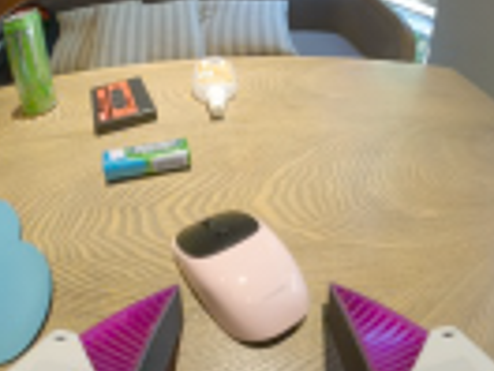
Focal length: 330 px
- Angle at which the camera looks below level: 42°
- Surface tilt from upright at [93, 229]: 90°
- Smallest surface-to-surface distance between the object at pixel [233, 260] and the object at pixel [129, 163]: 9 centimetres
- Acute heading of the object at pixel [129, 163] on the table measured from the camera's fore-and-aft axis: 71°
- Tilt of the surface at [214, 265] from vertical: 75°
